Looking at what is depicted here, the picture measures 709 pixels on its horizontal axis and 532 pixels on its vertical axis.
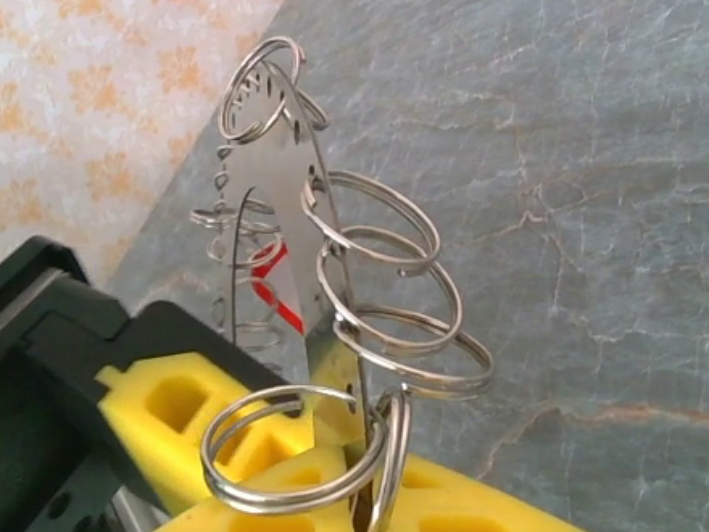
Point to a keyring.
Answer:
(327, 220)

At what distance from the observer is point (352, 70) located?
487mm

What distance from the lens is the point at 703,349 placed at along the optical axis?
217 mm

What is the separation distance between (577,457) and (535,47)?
22.8cm

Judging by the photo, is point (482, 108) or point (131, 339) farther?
point (482, 108)

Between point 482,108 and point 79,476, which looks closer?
point 79,476

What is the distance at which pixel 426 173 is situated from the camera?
1.203ft

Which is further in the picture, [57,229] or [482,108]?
[57,229]

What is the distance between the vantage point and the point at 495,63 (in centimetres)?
36.8

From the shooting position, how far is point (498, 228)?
308 millimetres

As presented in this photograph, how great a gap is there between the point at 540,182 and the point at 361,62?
0.233m

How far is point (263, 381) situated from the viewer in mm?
130

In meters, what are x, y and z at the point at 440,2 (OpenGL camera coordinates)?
(0.062, 0.189, -0.444)

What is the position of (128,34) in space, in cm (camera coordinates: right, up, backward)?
(-23.9, 24.5, -66.0)

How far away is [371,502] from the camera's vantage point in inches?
2.92

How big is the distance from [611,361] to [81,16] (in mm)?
615

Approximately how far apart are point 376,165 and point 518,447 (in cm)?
21.5

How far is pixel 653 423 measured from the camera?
21.7 cm
